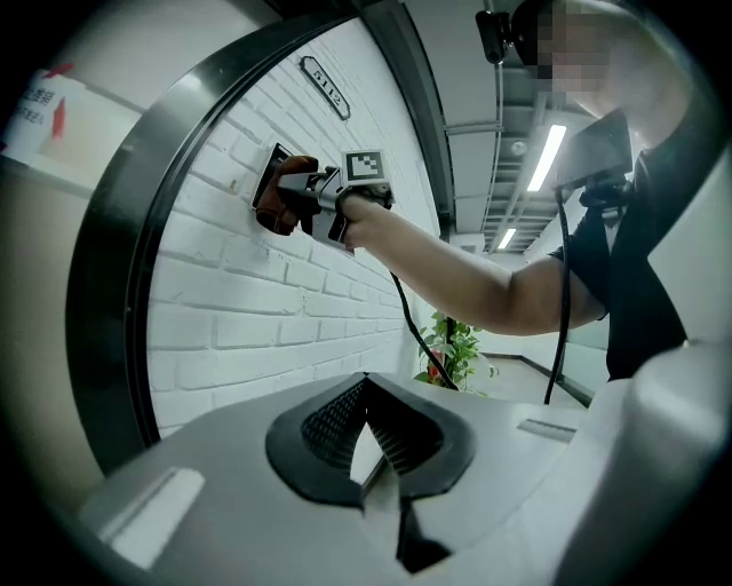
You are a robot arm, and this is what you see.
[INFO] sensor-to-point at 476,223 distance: 3341 millimetres
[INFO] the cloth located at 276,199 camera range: 255 millimetres
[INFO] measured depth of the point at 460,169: 1974 millimetres
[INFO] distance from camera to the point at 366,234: 239 millimetres
